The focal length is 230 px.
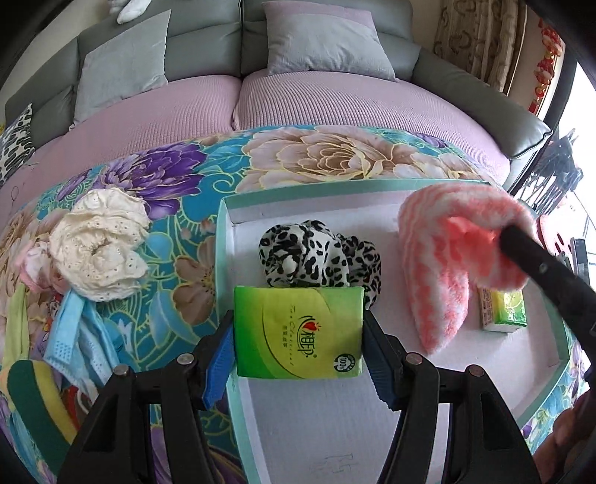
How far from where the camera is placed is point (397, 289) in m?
0.153

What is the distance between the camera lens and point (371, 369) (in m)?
0.092

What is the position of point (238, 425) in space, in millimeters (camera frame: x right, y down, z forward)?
(-29, 83, 88)

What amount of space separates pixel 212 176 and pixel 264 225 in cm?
9.2

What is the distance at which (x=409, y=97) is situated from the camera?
0.434 metres

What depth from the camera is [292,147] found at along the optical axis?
9.84 inches

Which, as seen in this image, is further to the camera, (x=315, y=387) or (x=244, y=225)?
(x=244, y=225)

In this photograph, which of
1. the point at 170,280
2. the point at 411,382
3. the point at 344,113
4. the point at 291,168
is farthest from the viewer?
the point at 344,113

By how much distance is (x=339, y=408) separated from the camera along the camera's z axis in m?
0.114

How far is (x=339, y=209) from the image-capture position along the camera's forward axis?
187mm

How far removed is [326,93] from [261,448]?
1.782ft

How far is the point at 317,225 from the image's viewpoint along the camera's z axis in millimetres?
130

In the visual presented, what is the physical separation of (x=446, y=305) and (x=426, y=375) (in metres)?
0.075

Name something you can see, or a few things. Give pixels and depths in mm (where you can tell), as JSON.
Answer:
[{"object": "sponge", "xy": [33, 395]}, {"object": "tissue pack", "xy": [299, 331], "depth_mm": 103}, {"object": "cream cloth", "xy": [100, 245], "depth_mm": 121}, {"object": "floral worktop", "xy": [179, 223], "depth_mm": 183}, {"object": "leopard cloth", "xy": [316, 252], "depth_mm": 119}, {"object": "box", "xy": [224, 239], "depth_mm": 150}]

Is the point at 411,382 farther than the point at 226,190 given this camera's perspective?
No

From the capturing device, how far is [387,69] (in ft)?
1.634

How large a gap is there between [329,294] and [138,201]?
197mm

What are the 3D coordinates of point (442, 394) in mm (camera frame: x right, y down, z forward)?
(55, 52, 61)
